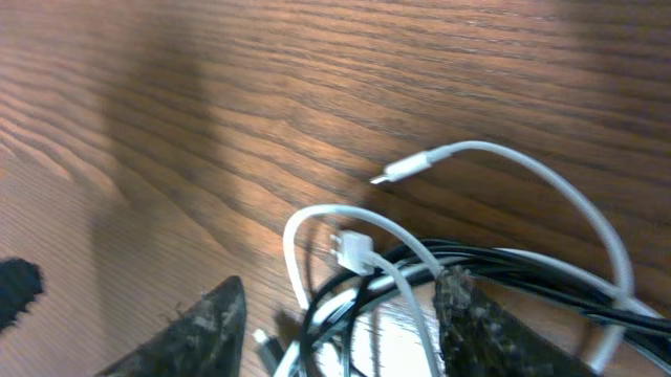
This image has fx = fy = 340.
Horizontally in the photo, is the path from the plug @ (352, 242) to the wood grain to the right or to the left? -> Left.
To get to the plug, does the wood grain need to travel up or down in the frame? -> Down.
Is a 5cm forward movement of the gripper going to undershoot the wood grain with the fingertips? -> Yes.
